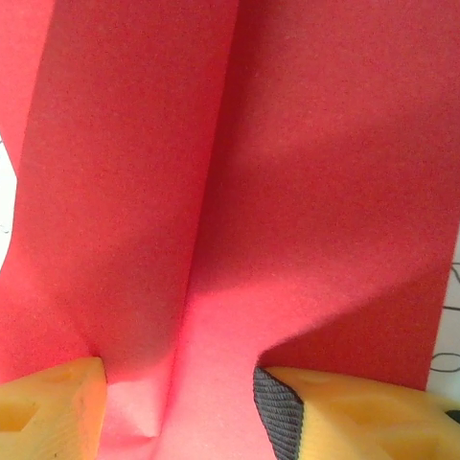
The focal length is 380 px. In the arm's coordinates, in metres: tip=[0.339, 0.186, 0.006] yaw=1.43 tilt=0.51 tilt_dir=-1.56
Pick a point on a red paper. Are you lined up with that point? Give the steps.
Red paper: at (345, 134)
Where the gripper would land: (198, 363)
Error right in the image: about 0.025 m
Error up in the image: about 0.061 m
Image right, in the arm's axes = (cos(yaw), sin(yaw)) = (cos(1.43), sin(1.43)) = (0.140, 0.990)
Image up, in the arm's axes = (-sin(yaw), cos(yaw)) = (-0.990, 0.140)
Move = error right * image right + error up * image up = 0.025 * (0.140, 0.990) + 0.061 * (-0.990, 0.140) = (-0.057, 0.033) m
Target = tip + move = (0.339, 0.186) + (-0.057, 0.033) = (0.282, 0.219) m
Length of the move = sqrt((-0.057)^2 + 0.033^2) = 0.066 m
Lined up (within 0.02 m)? 0.066 >= 0.02, so no
